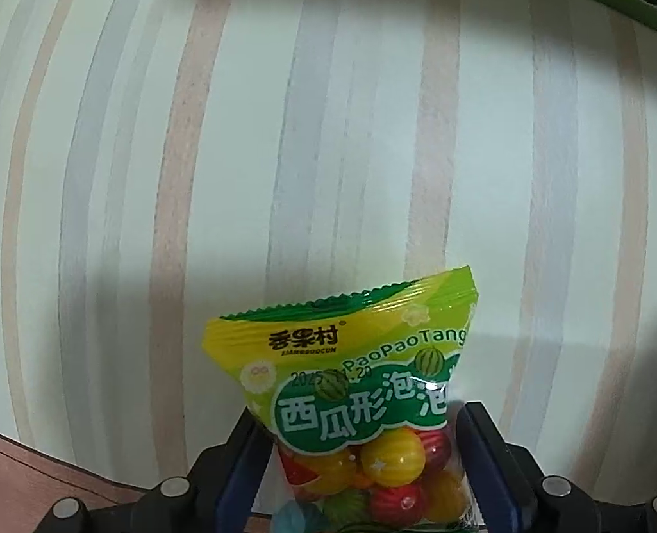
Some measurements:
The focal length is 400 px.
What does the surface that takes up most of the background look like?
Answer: It is a pale, whitish-green surface with soft pink and grey-blue stripes.
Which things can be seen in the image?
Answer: A bag of round candies, two black gripper fingers, a pale striped surface and a reddish-brown area at the lower left are in view.
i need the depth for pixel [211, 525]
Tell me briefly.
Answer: Depth: 6.2 centimetres.
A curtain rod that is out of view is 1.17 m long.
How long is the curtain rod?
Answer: 1.17 m
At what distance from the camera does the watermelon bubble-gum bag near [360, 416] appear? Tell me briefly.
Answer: 8.7 centimetres, roughly.
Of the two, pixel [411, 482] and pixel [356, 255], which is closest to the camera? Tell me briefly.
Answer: That would be pixel [411, 482].
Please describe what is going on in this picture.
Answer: A small, colourful candy bag with Chinese writing on it is between the two black fingers of a gripper at the bottom of the view. Round candies in red, yellow and other colours show through the clear lower part of the bag. Behind it is a pale striped surface, with a patch of reddish brown at the lower left.
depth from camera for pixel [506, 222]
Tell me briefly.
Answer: Depth: 10.7 centimetres.
